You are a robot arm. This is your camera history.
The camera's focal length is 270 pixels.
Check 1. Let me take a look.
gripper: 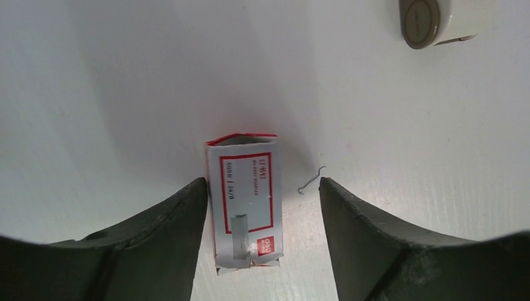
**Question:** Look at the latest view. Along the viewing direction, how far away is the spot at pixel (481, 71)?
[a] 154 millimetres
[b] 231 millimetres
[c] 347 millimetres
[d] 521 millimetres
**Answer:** [a]

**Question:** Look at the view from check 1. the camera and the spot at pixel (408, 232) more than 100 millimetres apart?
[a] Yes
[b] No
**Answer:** [b]

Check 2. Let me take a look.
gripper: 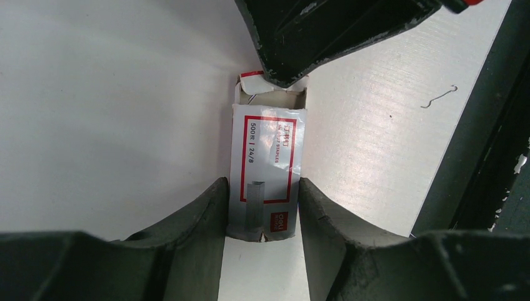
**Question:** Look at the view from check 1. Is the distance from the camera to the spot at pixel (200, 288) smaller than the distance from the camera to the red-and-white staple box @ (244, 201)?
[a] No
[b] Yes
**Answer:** [a]

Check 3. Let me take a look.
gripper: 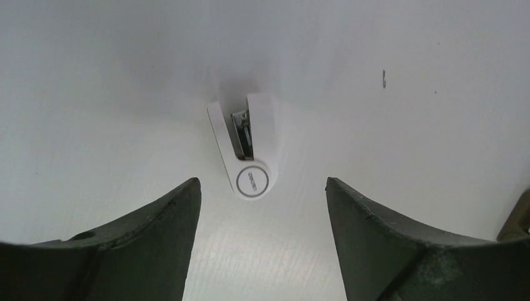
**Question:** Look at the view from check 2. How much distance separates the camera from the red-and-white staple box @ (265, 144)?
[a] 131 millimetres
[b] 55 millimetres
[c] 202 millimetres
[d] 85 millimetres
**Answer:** [a]

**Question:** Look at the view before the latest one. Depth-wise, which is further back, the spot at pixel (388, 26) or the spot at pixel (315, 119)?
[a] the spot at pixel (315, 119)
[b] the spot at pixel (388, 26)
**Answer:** [a]

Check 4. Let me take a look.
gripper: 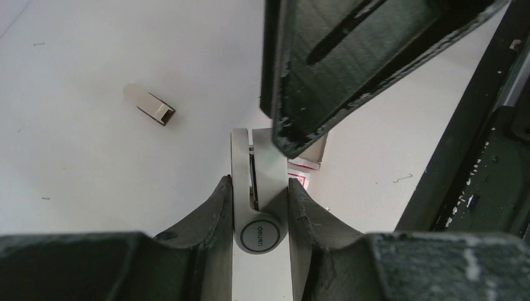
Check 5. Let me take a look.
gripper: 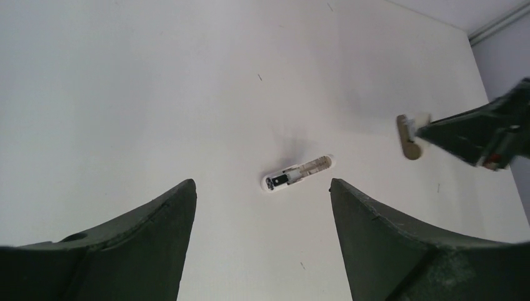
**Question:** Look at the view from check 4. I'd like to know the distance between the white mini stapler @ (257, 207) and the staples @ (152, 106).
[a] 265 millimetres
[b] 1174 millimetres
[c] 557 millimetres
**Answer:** [a]

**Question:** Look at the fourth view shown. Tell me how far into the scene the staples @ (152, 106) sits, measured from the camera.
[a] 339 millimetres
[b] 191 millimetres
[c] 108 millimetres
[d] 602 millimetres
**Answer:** [a]

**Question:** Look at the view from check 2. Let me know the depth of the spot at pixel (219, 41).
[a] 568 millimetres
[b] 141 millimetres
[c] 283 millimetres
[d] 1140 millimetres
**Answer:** [b]

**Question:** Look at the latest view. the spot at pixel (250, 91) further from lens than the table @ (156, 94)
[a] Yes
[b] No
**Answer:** [a]

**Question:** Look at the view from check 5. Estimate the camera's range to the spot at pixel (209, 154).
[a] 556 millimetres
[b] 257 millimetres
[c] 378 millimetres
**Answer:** [c]

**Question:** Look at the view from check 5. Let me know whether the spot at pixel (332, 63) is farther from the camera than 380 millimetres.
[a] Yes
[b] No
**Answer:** [a]

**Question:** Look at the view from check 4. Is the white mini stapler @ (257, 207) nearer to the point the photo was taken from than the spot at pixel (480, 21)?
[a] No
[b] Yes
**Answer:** [a]

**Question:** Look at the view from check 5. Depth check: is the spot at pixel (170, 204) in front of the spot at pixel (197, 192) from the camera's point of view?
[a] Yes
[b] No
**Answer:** [a]

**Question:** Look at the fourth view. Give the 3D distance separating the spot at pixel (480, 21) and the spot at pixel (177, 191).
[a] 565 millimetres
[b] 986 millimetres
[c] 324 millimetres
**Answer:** [c]

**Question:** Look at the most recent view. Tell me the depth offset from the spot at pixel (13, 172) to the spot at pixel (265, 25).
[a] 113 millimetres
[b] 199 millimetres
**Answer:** [b]

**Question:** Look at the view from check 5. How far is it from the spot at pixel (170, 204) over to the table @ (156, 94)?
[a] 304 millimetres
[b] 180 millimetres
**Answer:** [a]

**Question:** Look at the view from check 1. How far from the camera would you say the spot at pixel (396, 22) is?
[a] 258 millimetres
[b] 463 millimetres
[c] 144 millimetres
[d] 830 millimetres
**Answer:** [c]

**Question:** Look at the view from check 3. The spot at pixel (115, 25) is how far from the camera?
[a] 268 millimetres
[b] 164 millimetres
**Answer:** [b]

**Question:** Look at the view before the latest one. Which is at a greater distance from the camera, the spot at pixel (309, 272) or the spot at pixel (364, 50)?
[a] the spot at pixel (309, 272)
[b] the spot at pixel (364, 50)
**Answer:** [b]

